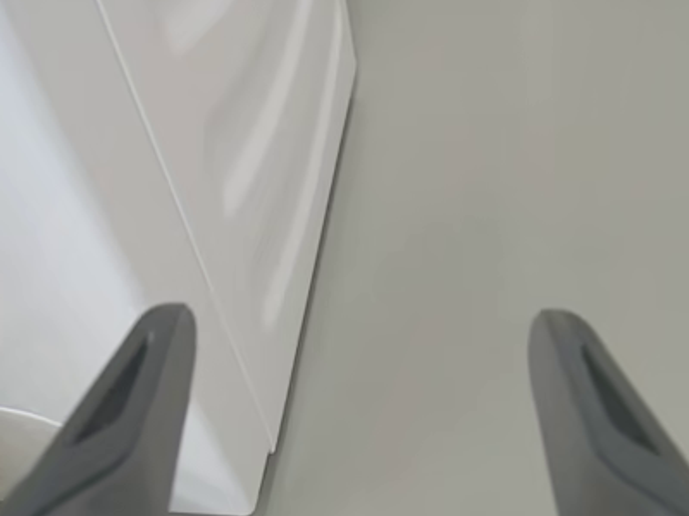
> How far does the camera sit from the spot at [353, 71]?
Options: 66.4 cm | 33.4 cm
66.4 cm
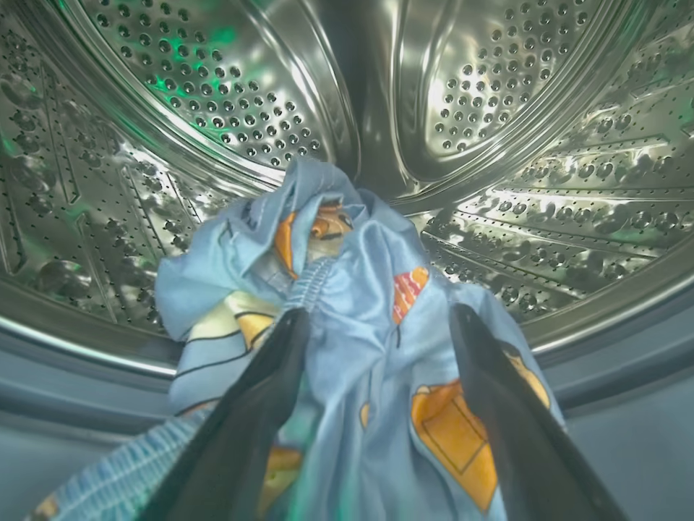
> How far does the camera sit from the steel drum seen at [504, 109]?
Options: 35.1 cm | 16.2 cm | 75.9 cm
35.1 cm
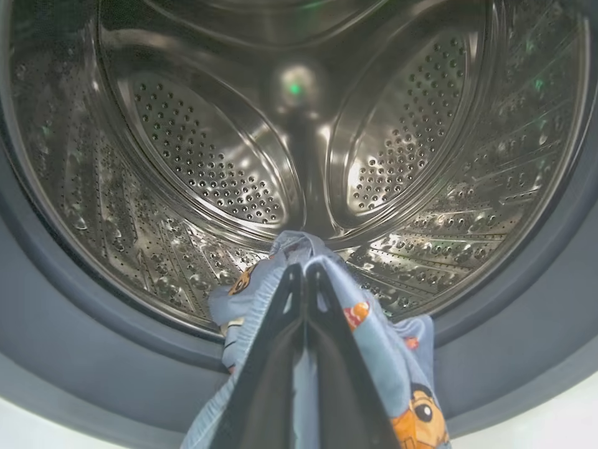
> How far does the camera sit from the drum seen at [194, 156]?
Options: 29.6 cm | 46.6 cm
46.6 cm
